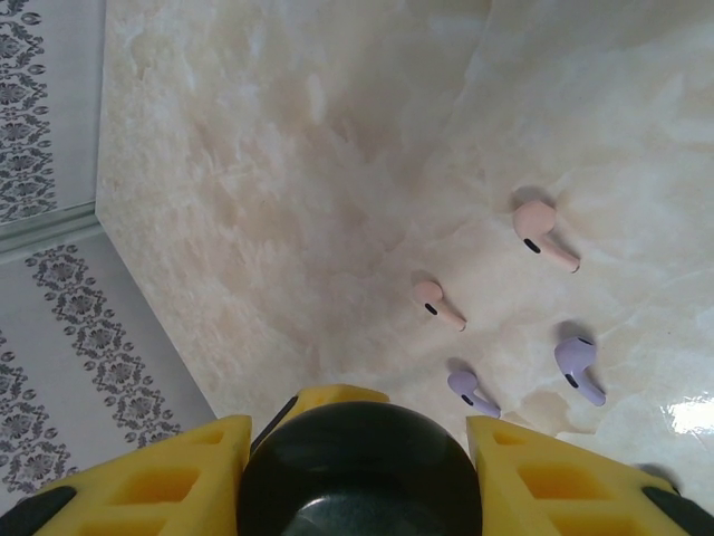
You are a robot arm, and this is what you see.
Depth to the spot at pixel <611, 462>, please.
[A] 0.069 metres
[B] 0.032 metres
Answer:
[A] 0.069 metres
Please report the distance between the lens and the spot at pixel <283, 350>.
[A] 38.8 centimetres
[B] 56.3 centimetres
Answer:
[A] 38.8 centimetres
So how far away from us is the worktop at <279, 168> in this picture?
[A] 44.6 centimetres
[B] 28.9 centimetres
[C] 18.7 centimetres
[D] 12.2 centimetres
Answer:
[B] 28.9 centimetres
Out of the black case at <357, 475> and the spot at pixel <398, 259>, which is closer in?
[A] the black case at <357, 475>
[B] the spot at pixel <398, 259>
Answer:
[A] the black case at <357, 475>
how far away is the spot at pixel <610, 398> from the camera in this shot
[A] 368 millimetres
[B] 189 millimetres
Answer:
[B] 189 millimetres
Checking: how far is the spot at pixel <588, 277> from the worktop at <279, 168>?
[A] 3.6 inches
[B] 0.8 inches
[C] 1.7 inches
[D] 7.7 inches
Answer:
[D] 7.7 inches
